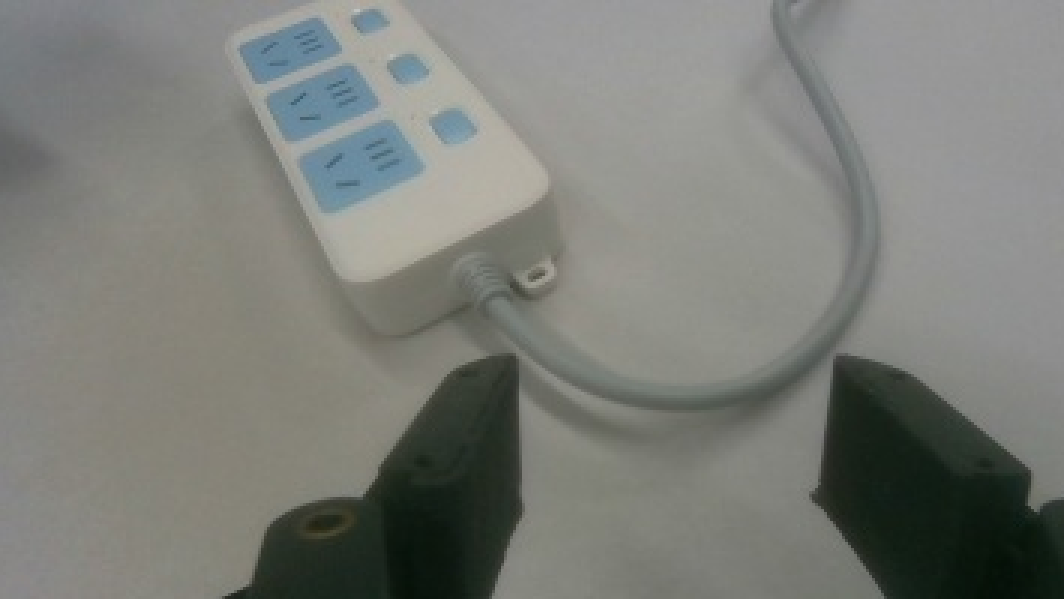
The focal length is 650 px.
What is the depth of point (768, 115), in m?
0.257
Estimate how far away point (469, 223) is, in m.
0.194
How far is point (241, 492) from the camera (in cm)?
18.5
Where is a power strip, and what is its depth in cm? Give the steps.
Location: (421, 184)
Endpoints: (304, 203), (492, 111)
Size in pixels = √((492 - 304)² + (203 - 111)²) = 209 px
True size ≈ 6.9 cm
Distance from the camera = focal length × true size / size in pixels = 650 × 6.9 / 209 = 21.5 cm
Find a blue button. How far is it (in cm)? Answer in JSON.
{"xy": [451, 124], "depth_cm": 22.0}
